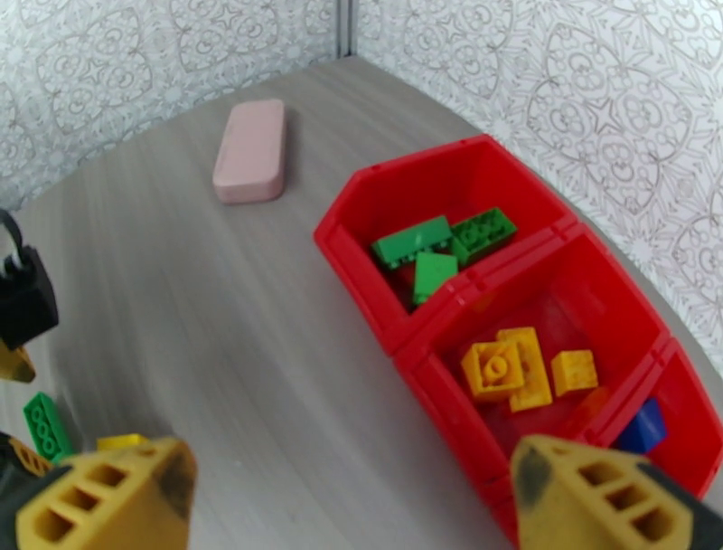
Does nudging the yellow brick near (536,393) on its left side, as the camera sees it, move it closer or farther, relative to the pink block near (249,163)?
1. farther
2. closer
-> 1
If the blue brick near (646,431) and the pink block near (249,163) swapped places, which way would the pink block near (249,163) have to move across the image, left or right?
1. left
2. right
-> 2
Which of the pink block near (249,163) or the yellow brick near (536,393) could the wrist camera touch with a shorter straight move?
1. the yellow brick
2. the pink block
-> 1
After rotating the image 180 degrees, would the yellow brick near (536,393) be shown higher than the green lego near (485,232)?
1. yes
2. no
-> 1
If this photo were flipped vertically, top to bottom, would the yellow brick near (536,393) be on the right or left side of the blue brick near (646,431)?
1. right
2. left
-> 2
